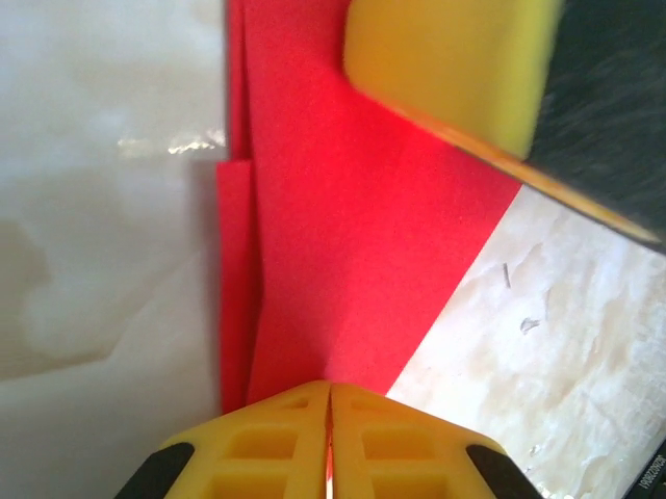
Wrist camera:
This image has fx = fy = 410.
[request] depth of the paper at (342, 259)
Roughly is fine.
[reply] 9cm
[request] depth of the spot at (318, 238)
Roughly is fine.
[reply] 8cm
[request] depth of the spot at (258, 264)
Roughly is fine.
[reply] 8cm
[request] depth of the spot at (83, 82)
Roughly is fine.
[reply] 5cm
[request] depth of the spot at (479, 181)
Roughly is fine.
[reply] 11cm
